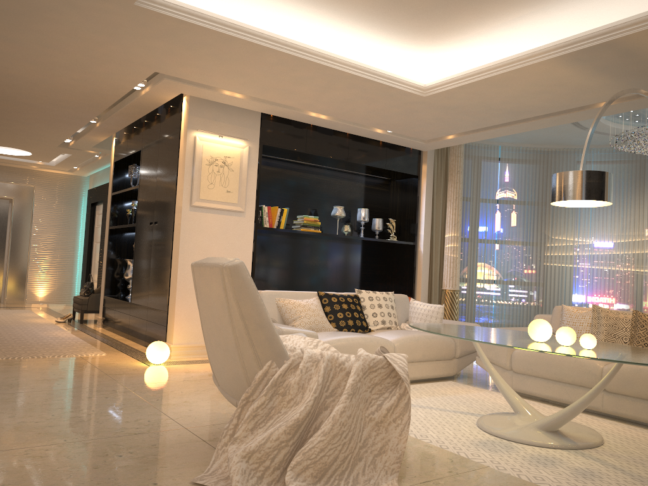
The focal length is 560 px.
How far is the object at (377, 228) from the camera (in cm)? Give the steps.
Opposite edges: (378, 218), (376, 238)
True size ≈ 28.0 cm
Size in pixels = √((378 - 376)² + (238 - 218)²) = 20 px
Depth = focal length · true size / size in pixels = 560 · 28.0 / 20 = 784.0 cm
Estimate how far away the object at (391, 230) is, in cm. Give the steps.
Opposite edges: (390, 218), (392, 240)
True size ≈ 29.3 cm
Size in pixels = √((392 - 390)² + (240 - 218)²) = 22 px
Depth = focal length · true size / size in pixels = 560 · 29.3 / 22 = 745.8 cm
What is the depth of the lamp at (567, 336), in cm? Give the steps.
Opposite edges: (555, 336), (576, 336)
True size ≈ 12.8 cm
Size in pixels = 576 - 555 = 21 px
Depth = focal length · true size / size in pixels = 560 · 12.8 / 21 = 341.3 cm
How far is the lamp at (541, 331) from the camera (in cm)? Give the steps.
Opposite edges: (527, 330), (552, 330)
True size ≈ 15.7 cm
Size in pixels = 552 - 527 = 25 px
Depth = focal length · true size / size in pixels = 560 · 15.7 / 25 = 351.7 cm
